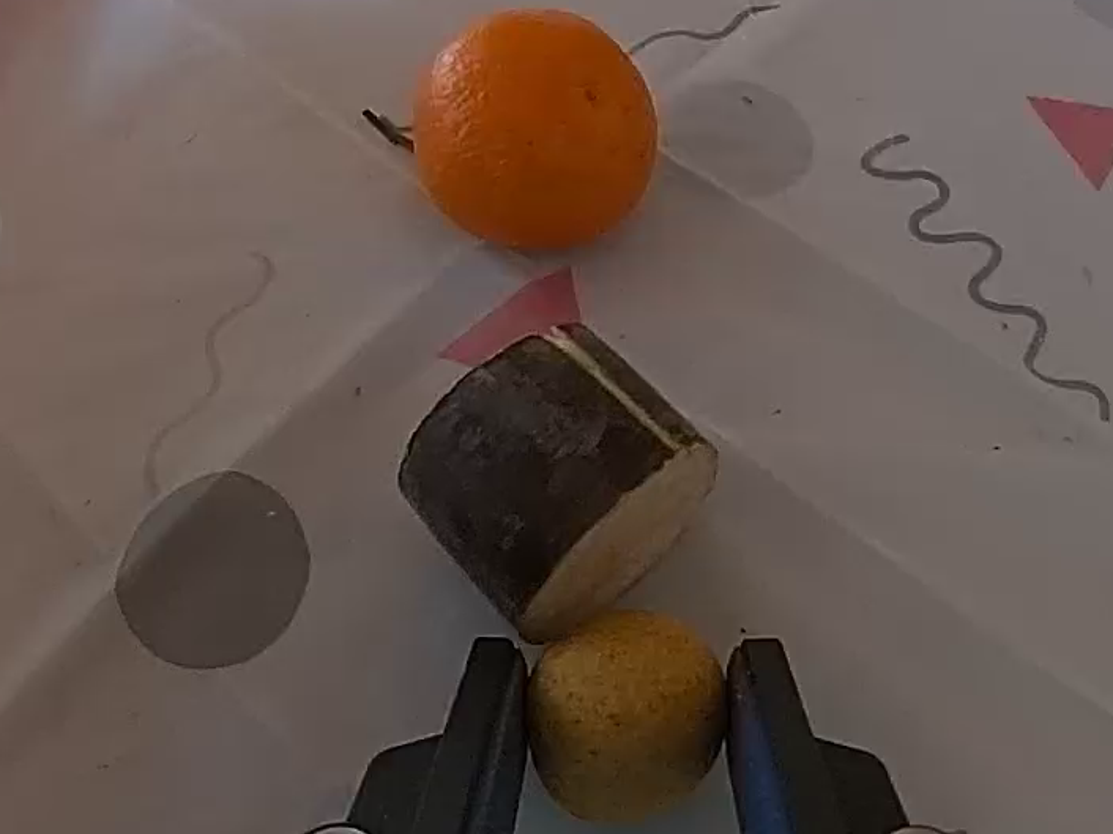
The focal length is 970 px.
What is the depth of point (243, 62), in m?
0.186
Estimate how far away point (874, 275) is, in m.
0.164
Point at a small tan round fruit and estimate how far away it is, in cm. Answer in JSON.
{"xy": [623, 691], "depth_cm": 11.0}
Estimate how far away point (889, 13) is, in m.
0.196
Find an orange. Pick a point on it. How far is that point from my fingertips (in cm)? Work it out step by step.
Where the fingertips would meet: at (631, 675), depth ≈ 12.9 cm
Orange: at (535, 130), depth ≈ 14.2 cm
Forward = object depth − fingertip depth = 14.2 − 12.9 = 1.3 cm
Right of the fingertips ≈ -1.4 cm
Down from the fingertips ≈ -7.8 cm
Distance = √(forward² + right² + down²) = √(1.3² + (-1.4)² + (-7.8)²) = 8.0 cm
